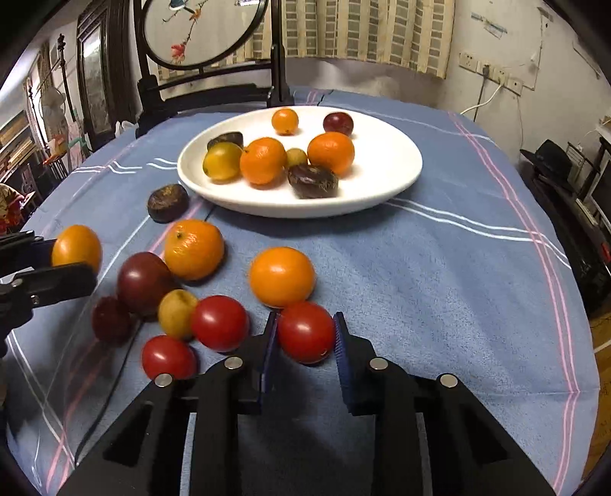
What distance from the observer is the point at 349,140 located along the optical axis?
0.195 metres

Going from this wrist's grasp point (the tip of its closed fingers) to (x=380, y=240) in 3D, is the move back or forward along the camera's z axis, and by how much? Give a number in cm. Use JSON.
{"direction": "forward", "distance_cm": 4.0}

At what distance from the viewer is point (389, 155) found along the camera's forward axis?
9.17 inches

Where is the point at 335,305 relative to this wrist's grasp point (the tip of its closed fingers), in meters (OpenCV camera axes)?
(0.016, -0.010, 0.008)

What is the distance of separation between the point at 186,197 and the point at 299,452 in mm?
214

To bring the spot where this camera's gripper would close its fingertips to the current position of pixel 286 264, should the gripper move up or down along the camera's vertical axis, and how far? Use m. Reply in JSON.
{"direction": "up", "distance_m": 0.034}

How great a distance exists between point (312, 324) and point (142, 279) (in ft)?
0.323

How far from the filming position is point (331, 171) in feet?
0.611

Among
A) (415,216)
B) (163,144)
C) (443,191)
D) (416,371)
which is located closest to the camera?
(416,371)

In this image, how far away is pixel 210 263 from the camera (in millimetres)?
139

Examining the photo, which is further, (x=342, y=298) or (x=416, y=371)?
(x=342, y=298)

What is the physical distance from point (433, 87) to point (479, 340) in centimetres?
108.1

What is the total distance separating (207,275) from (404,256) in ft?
0.447

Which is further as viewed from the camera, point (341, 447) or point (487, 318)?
point (487, 318)

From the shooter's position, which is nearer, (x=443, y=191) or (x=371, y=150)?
(x=443, y=191)

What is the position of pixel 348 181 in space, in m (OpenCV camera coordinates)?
(0.040, -0.074, 0.212)

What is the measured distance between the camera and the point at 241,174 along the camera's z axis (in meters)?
0.217

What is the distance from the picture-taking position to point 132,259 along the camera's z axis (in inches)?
4.58

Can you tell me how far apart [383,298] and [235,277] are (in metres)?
0.095

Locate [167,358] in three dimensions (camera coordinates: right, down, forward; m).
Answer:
(-0.068, 0.048, 0.092)

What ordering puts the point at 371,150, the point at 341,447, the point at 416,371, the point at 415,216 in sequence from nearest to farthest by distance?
the point at 341,447
the point at 416,371
the point at 415,216
the point at 371,150

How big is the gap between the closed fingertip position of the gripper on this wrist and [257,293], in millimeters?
34

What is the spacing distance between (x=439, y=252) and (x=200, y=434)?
18.2 cm

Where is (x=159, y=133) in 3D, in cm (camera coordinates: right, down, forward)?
(-30.1, -25.8, 36.1)

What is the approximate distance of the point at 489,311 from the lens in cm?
12.3

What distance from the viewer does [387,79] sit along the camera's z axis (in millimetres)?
754

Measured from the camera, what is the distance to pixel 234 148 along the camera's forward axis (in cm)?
19.3
